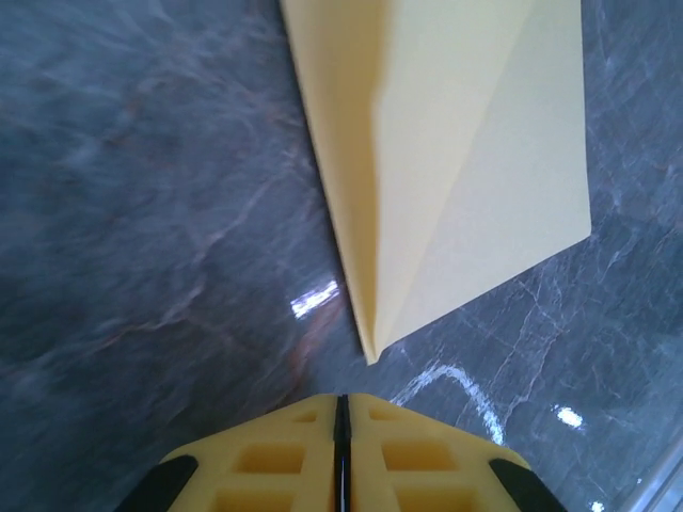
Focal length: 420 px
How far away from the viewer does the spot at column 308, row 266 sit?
3.6 in.
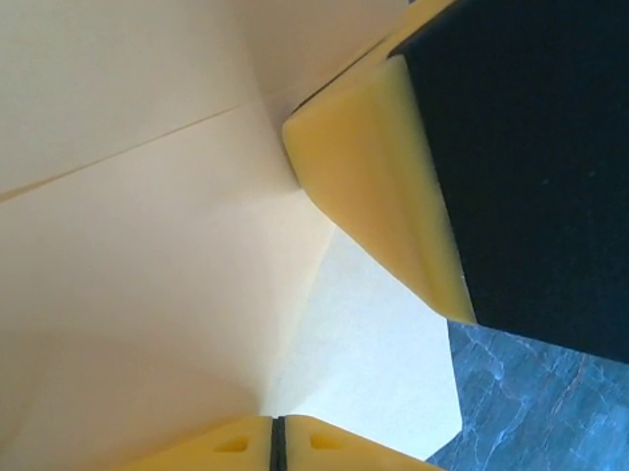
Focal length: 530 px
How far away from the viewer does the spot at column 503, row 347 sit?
5.8 in.
